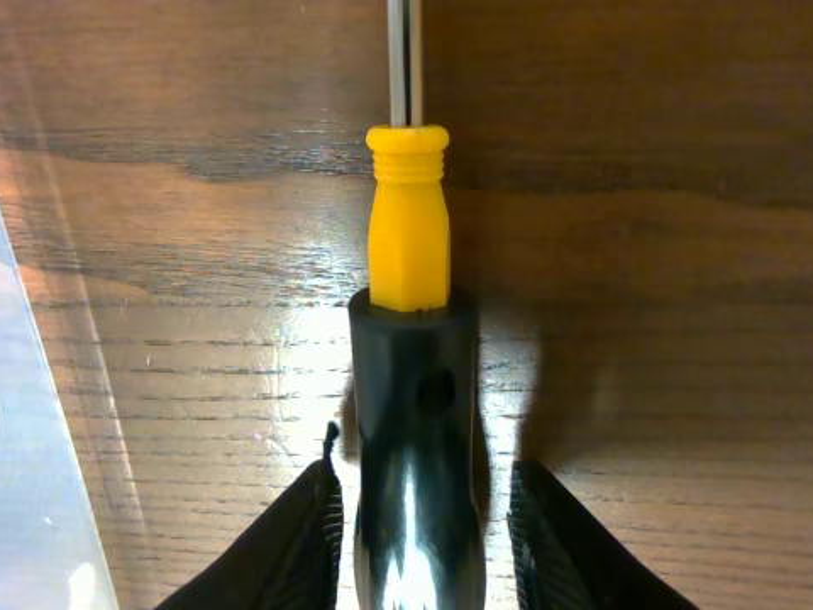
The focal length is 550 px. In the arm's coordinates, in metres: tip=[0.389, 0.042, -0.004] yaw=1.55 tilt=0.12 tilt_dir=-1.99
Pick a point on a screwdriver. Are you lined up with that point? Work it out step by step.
Screwdriver: at (419, 551)
Where the gripper would land: (422, 504)
Offset right in the picture ≈ 0.000 m
Offset up in the picture ≈ 0.002 m
Picture right, in the arm's axes = (cos(yaw), sin(yaw)) = (cos(1.55), sin(1.55)) = (0.021, 1.000)
Picture up, in the arm's axes = (-sin(yaw), cos(yaw)) = (-1.000, 0.021)
Move = offset right × picture right + offset up × picture up = 0.000 × (0.021, 1.000) + 0.002 × (-1.000, 0.021) = (-0.002, 0.000) m
Goal = tip + move = (0.389, 0.042) + (-0.002, 0.000) = (0.387, 0.042) m
Length of the move = √((-0.002)² + 0.000²) = 0.002 m
Lined up (within 0.02 m)? 0.002 < 0.02, so yes
